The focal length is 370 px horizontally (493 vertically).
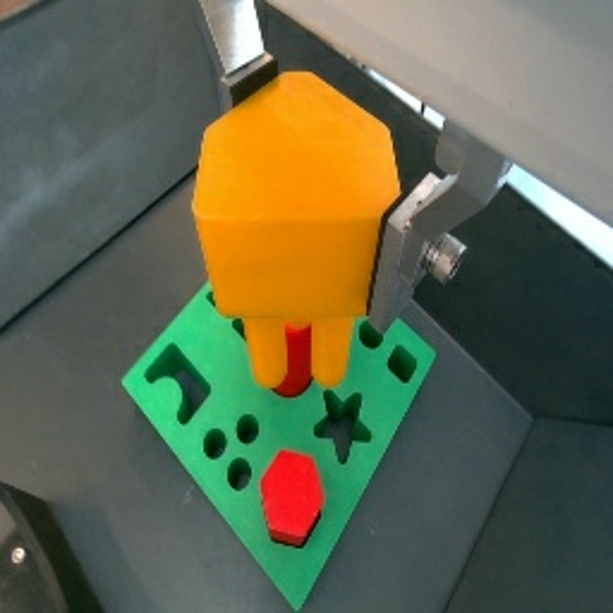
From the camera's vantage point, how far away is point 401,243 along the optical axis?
0.365ft

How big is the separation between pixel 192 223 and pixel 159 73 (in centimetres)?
16.4

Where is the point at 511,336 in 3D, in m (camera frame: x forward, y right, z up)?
(0.407, 0.232, -0.025)

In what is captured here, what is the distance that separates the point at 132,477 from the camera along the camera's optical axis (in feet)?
1.253

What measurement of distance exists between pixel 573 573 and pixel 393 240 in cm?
33.1

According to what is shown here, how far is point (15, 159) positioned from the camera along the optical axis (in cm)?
43.1

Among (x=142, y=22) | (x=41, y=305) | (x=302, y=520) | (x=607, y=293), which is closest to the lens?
(x=302, y=520)

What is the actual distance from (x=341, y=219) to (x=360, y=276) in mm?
23

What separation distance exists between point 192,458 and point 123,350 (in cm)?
15.6

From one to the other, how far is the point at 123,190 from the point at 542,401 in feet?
1.789

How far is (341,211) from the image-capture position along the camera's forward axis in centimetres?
11.9

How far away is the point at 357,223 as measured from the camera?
0.393 ft

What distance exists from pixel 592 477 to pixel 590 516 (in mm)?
32

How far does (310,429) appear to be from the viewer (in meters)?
0.360

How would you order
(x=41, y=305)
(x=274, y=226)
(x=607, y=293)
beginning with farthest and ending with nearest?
1. (x=41, y=305)
2. (x=607, y=293)
3. (x=274, y=226)

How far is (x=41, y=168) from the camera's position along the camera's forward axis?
0.445m

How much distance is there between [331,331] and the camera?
0.169 metres

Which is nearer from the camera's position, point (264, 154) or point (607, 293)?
point (264, 154)

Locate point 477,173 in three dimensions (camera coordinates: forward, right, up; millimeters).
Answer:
(91, 44, 24)

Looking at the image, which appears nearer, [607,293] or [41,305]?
[607,293]

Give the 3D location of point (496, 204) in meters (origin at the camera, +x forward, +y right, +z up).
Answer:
(0.368, 0.196, 0.075)

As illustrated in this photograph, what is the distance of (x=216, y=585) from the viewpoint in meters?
0.349

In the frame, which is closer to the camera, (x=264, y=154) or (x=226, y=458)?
(x=264, y=154)
